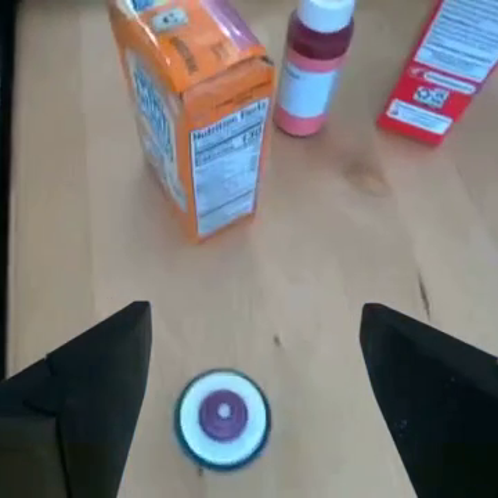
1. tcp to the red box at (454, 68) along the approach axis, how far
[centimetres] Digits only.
16
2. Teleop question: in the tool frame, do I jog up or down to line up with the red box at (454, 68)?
up
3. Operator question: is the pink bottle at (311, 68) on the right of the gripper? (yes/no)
Yes.
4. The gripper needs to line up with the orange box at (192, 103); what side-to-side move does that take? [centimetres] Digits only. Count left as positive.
2
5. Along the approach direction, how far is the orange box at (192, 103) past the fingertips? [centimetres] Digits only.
7
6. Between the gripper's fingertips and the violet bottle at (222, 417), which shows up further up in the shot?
The gripper's fingertips.
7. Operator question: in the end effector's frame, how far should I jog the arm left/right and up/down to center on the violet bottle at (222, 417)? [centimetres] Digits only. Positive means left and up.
1, -4
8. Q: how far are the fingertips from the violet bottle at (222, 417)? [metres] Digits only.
0.04
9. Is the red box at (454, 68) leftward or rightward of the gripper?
right
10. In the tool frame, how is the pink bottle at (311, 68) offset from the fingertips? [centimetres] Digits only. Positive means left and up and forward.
-4, 6, 17
